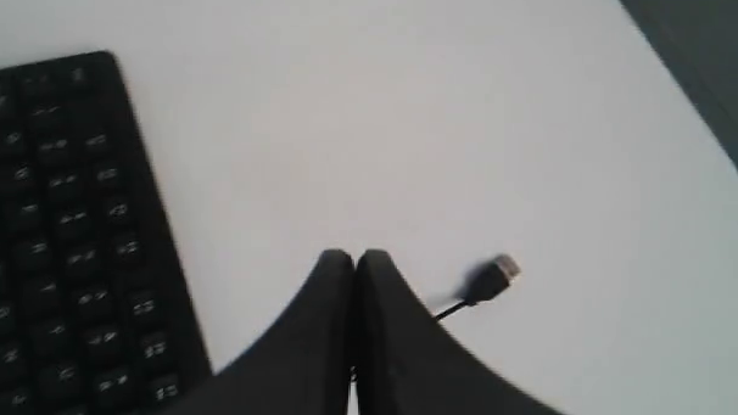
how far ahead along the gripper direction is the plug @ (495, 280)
182 millimetres.

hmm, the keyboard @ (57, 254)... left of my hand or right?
Left.

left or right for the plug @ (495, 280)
Right.

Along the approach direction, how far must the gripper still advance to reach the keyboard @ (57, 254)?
138 millimetres.

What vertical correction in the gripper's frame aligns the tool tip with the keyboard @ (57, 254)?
Down by 61 millimetres.

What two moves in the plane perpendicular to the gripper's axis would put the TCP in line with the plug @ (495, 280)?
Right by 81 millimetres, down by 104 millimetres.

